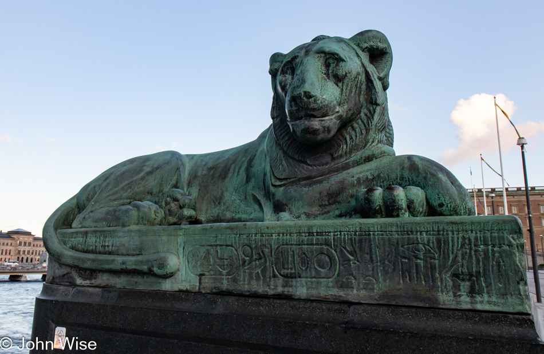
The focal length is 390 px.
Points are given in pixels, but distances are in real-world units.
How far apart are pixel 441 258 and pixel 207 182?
1977mm

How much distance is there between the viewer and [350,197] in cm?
249

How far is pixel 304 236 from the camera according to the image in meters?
2.24

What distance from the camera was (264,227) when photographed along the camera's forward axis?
92.7 inches

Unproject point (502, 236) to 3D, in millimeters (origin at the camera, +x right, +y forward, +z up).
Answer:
(1094, 1866, -281)

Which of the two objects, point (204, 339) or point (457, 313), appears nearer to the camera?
point (457, 313)

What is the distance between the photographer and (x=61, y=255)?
9.81 feet

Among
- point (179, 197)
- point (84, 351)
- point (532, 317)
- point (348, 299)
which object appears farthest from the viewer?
point (179, 197)

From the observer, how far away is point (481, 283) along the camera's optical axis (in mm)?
1862

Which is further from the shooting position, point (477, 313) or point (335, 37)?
point (335, 37)

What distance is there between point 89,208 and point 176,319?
137 cm

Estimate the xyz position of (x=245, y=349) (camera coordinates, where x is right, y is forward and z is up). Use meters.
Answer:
(-0.14, 2.19, -0.96)

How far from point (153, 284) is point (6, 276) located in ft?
177

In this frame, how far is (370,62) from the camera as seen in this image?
277 cm

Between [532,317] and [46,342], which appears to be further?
[46,342]

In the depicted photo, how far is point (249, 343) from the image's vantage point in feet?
7.18

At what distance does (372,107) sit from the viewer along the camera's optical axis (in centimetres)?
269

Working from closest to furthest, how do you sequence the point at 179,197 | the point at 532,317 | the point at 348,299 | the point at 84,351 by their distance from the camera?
the point at 532,317 → the point at 348,299 → the point at 84,351 → the point at 179,197

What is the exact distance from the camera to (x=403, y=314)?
6.39 ft

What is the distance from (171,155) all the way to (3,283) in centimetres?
3548

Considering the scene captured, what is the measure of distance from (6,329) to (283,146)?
484cm

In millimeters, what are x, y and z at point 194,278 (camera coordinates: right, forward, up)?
(-494, 2523, -653)

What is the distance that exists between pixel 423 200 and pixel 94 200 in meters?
2.59
